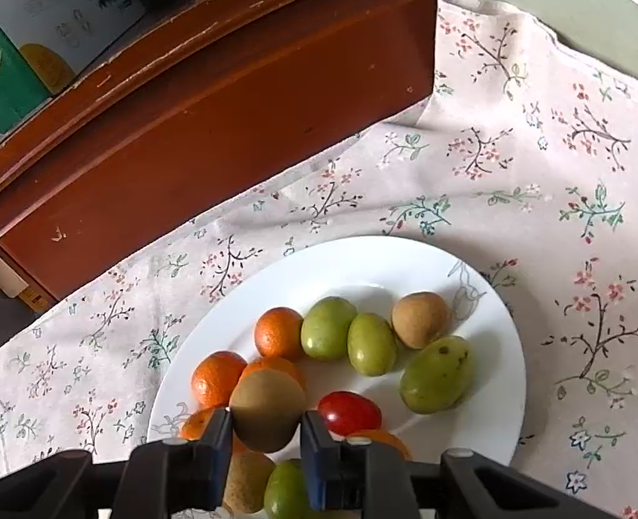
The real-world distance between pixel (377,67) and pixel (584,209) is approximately 19 centimetres.
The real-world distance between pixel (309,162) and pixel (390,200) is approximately 9 centimetres.
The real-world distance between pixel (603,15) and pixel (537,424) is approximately 20 centimetres.
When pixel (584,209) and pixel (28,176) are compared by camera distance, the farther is pixel (28,176).
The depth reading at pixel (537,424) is 18 centimetres.
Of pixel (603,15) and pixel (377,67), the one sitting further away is pixel (377,67).
